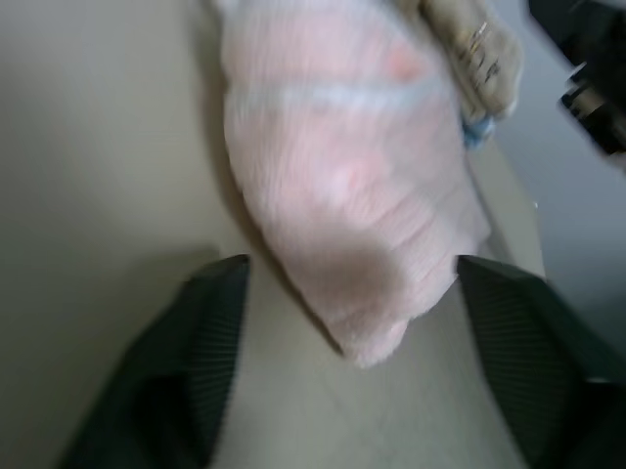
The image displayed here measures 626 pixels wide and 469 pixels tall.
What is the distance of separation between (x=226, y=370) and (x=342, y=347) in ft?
0.184

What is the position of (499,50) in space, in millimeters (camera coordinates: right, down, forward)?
(191, -191, 392)

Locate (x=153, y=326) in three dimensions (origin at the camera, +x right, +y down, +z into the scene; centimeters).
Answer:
(-2.8, 1.6, 6.6)

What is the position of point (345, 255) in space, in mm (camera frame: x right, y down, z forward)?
(10, 6, 117)

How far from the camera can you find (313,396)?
11.6cm

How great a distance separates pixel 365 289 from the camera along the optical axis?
0.390 ft

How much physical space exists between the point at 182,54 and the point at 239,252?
73 millimetres

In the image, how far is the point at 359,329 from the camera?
0.402 ft

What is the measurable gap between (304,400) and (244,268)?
47mm

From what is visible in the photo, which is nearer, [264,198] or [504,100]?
[264,198]

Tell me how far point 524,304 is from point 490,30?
0.419 meters

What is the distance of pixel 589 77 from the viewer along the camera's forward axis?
7.22 inches

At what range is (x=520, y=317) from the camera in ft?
0.241

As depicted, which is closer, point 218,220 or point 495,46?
point 218,220

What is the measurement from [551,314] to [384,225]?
6.0cm

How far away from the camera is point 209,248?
4.18 inches

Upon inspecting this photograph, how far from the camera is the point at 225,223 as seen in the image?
112 mm

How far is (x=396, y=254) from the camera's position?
120mm

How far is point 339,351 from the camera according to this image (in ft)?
0.432
